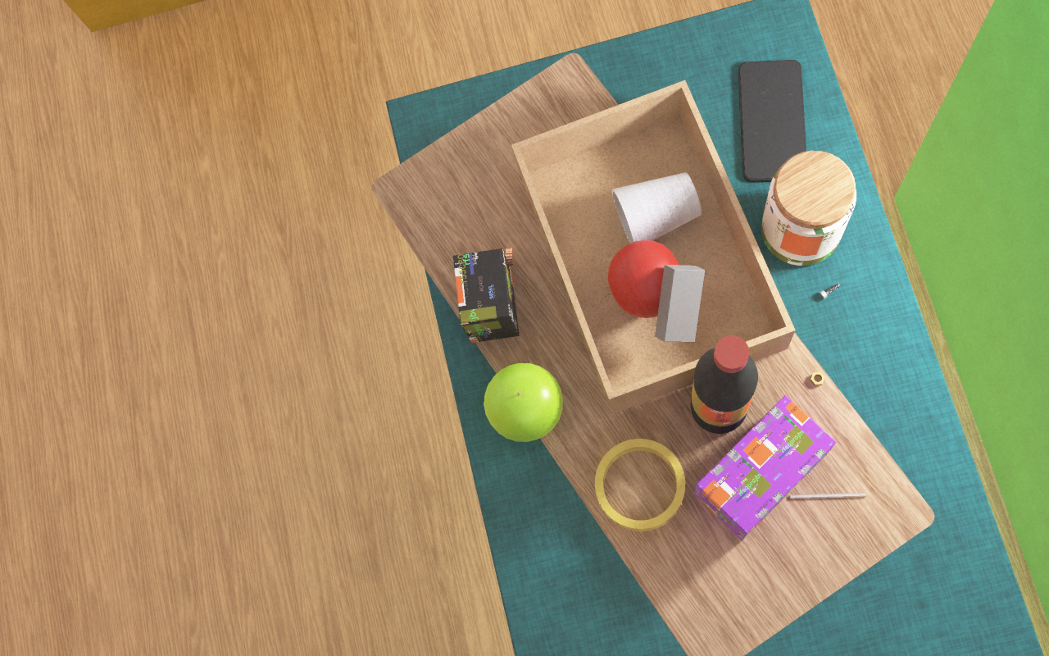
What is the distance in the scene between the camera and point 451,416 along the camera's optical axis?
2215 mm

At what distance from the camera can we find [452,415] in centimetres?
221.6

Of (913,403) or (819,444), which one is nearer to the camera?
(819,444)

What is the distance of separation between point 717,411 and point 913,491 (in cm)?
24.0

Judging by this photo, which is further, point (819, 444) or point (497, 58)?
point (497, 58)

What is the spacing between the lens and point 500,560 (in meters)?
1.254

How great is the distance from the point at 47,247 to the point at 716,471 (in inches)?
66.77

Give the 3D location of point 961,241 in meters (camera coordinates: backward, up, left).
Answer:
(-1.937, 0.139, -0.705)

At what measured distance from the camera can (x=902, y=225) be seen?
7.286ft

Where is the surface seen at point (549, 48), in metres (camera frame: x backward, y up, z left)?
(-2.395, 0.557, -0.050)

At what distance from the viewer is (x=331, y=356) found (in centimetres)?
227.2

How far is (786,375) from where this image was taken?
1.273m

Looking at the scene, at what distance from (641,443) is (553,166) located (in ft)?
1.104

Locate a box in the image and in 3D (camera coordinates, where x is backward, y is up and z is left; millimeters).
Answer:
(764, 467), at (-1175, -137, -235)

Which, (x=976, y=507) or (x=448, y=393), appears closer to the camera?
(x=976, y=507)

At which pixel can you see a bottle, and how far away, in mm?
[724,385], 1103 mm

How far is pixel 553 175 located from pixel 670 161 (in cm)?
13.3

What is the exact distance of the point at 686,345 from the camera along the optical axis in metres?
1.291

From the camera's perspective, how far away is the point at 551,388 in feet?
4.043
